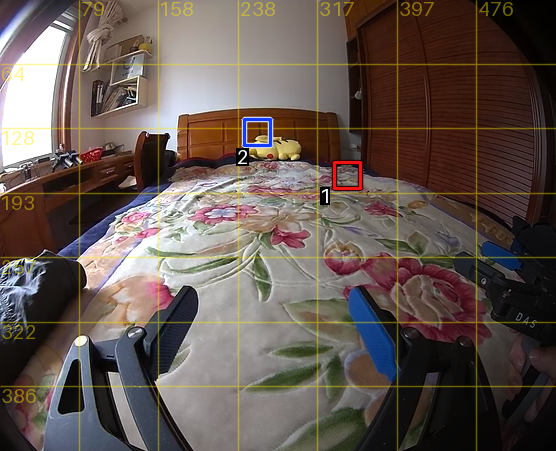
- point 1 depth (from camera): 1.238 meters
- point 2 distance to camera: 1.619 meters
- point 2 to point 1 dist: 0.843 meters
